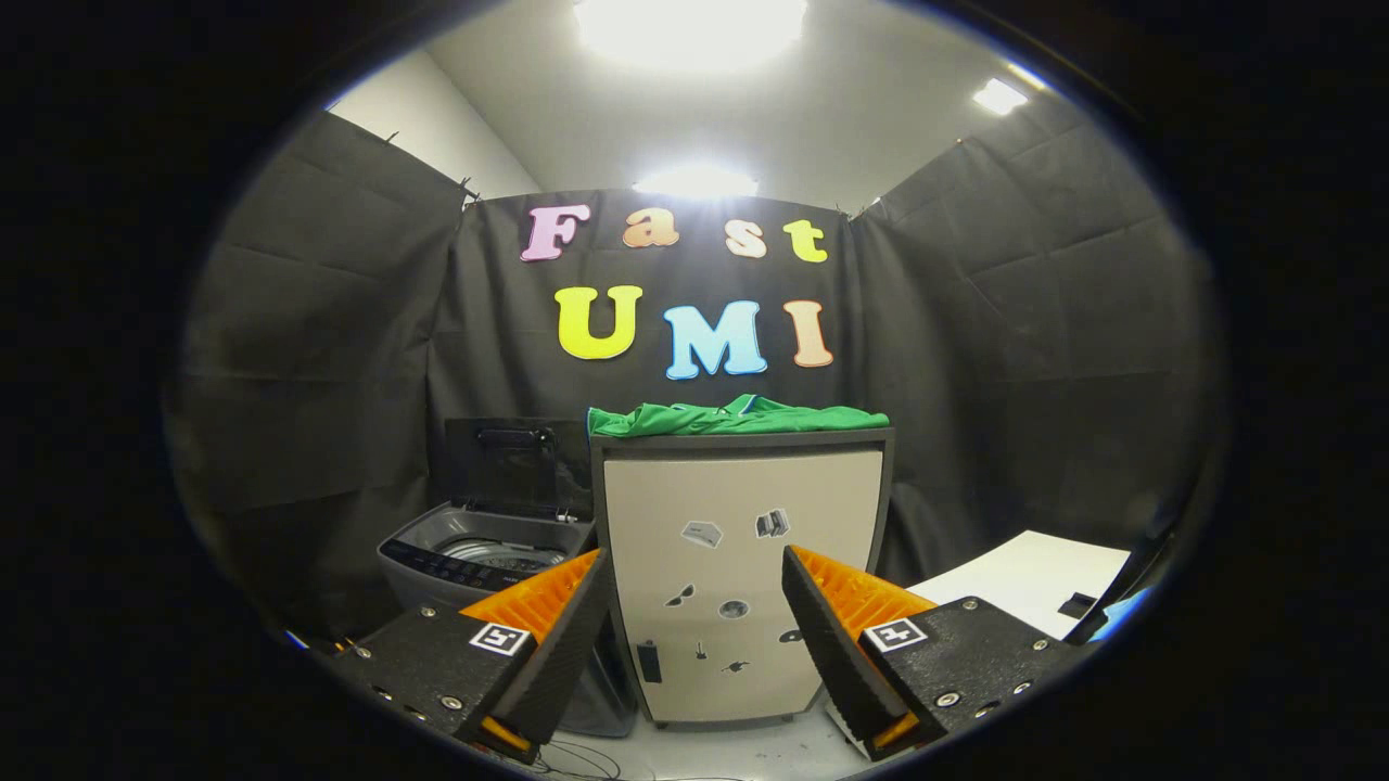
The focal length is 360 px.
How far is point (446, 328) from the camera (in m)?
1.02
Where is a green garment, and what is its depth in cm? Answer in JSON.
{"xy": [725, 419], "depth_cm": 45.4}
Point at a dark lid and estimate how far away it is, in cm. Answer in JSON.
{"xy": [518, 457], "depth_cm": 67.9}
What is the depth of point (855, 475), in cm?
44.0
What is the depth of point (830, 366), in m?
1.32
